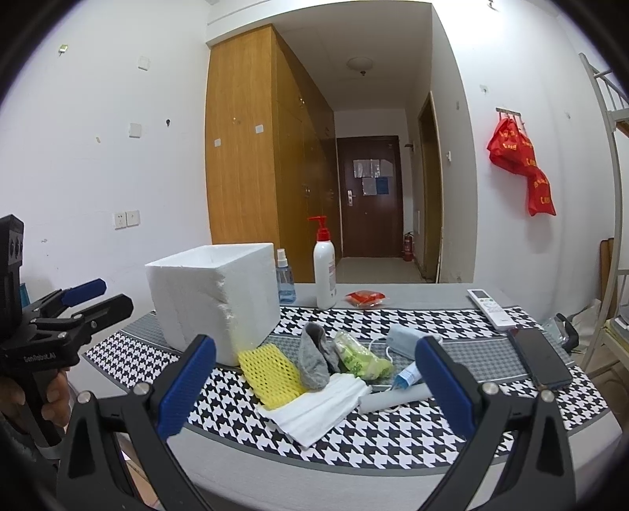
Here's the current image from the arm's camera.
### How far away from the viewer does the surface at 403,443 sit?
~7.3 inches

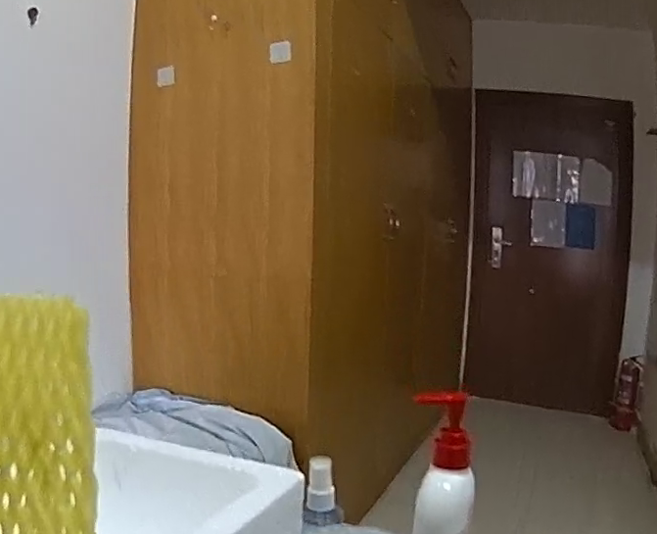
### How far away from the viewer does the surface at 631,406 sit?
~129.4 inches

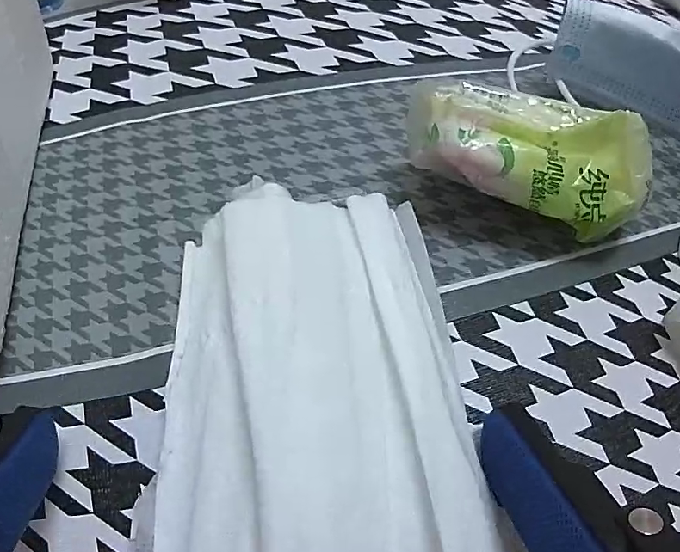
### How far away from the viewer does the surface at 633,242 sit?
~6.4 inches

